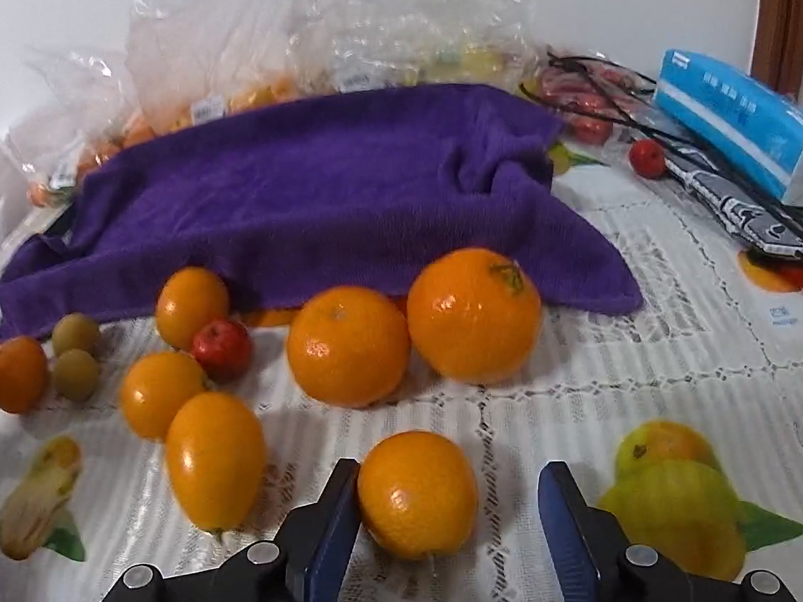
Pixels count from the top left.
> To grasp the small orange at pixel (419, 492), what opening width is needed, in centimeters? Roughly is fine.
Close to 3 cm.
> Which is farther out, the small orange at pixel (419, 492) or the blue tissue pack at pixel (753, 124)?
That's the blue tissue pack.
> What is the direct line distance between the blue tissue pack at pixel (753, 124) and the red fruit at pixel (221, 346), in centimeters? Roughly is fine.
Somewhere around 33 cm.
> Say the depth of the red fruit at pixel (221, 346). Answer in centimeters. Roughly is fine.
Roughly 14 cm.
